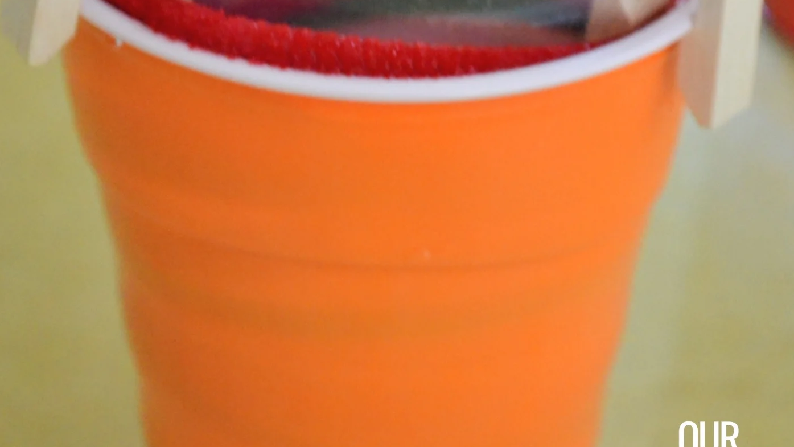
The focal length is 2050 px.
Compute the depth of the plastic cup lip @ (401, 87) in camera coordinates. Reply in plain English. 0.28m.
